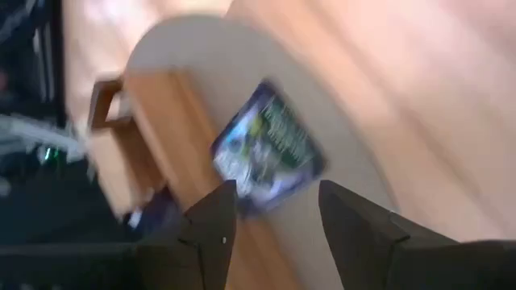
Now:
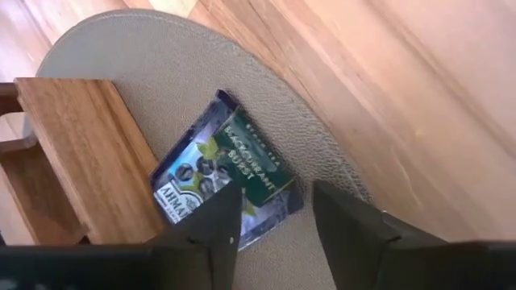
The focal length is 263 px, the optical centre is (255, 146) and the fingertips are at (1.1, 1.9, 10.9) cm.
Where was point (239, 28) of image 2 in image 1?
[272, 29]
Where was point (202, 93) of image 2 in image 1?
[250, 80]
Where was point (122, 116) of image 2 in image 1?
[190, 98]
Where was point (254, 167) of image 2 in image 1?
[285, 143]
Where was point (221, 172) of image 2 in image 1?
[262, 146]
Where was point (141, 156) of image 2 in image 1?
[204, 129]
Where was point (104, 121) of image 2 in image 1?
[177, 103]
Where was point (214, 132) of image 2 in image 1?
[258, 114]
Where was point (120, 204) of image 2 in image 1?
[188, 163]
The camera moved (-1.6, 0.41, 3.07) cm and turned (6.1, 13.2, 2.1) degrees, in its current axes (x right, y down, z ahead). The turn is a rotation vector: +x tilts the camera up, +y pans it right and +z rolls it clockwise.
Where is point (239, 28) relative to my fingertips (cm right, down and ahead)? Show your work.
In image 1: (272, 29)
Lens distortion: small
Corrected for the turn = (272, 29) rotated by (-6.1, -13.2, -2.1) degrees = (208, 61)
Shift in y = 61 − 28 = 33 px
Pixels from centre = 61 − 146 = -85 px
Depth = (focal length × move down − pixels from centre × move ahead) / shift = (263 × 0.41 − (-85) × 3.07) / 33 = (107.83 − (-260.95)) / 33 = 368.78 / 33 = 11.2 cm
Right of the camera = (x − centre x) × depth / focal length = (239 − 255) × 11.2 / 263 = -0.7 cm
Down from the camera = (y − centre y) × depth / focal length = (28 − 146) × 11.2 / 263 = -5.0 cm
From the fingertips = (right, down, depth) − fingertips = (-0.7, -5.0, 11.2) − (1.1, 1.9, 10.9) = (-1.8, -6.9, 0.3) cm
Between the fingers? no
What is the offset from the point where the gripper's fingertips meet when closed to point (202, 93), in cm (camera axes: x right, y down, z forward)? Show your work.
In image 1: (250, 80)
Lens distortion: small
Corrected for the turn = (250, 80) rotated by (-6.1, -13.2, -2.1) degrees = (187, 109)
Shift in y = 109 − 93 = 16 px
Pixels from centre = 109 − 146 = -37 px
Depth = (focal length × move down − pixels from centre × move ahead) / shift = (263 × 0.41 − (-37) × 3.07) / 16 = (107.83 − (-113.59)) / 16 = 221.42 / 16 = 13.8 cm
Right of the camera = (x − centre x) × depth / focal length = (202 − 255) × 13.8 / 263 = -2.8 cm
Down from the camera = (y − centre y) × depth / focal length = (93 − 146) × 13.8 / 263 = -2.8 cm
From the fingertips = (right, down, depth) − fingertips = (-2.8, -2.8, 13.8) − (1.1, 1.9, 10.9) = (-3.9, -4.7, 2.9) cm
Between the fingers? no
